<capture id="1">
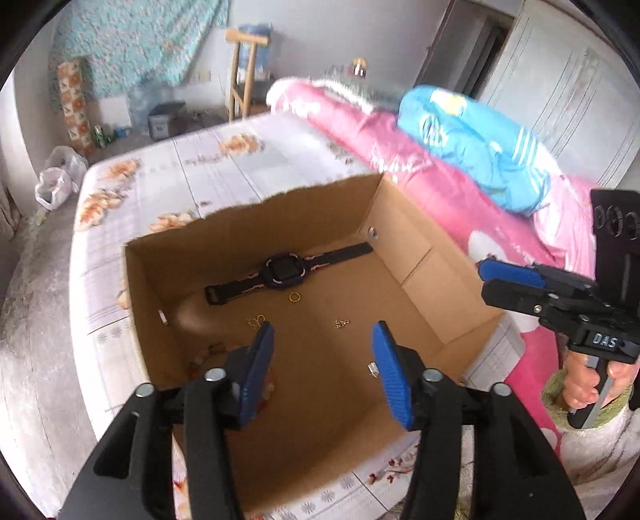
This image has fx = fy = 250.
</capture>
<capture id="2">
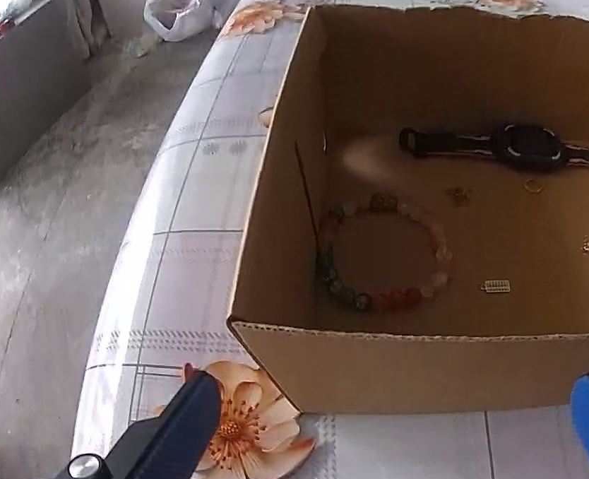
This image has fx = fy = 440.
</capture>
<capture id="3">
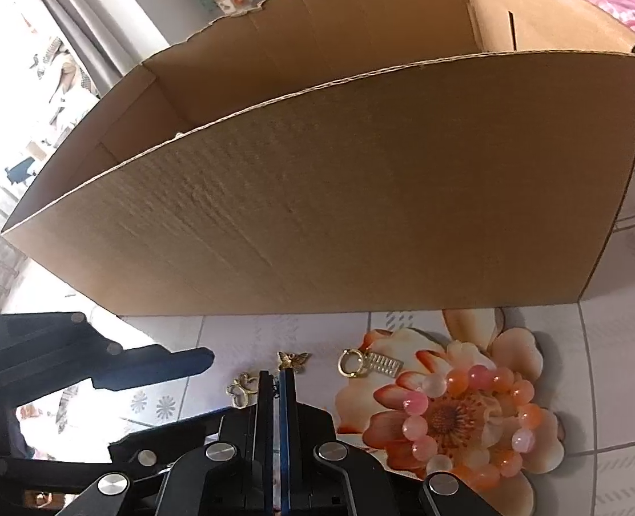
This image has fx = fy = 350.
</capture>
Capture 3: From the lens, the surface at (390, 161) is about 8.1 centimetres away.
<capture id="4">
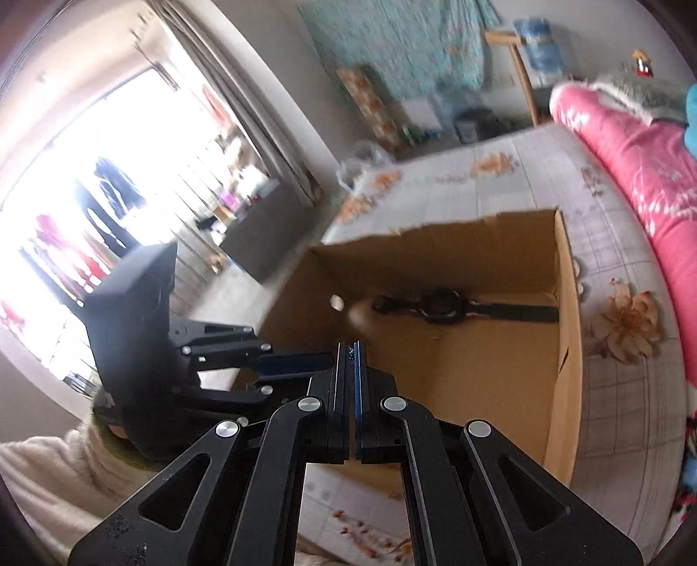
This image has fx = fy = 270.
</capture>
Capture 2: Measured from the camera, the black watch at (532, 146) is 27.0 centimetres away.
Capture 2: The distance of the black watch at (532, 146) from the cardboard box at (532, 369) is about 20.1 centimetres.
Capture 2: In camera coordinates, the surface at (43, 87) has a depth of 125.2 centimetres.
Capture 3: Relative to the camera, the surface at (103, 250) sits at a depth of 14.0 centimetres.
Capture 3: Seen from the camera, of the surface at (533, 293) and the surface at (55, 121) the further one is the surface at (55, 121).
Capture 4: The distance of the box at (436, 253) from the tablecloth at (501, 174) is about 28.5 centimetres.
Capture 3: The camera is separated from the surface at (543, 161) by 7.1 centimetres.
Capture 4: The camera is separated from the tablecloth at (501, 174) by 40.4 centimetres.
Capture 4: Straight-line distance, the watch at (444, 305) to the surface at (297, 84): 180.8 centimetres.
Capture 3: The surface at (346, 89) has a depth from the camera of 6.5 centimetres.
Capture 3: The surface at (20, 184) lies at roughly 173.9 centimetres from the camera.
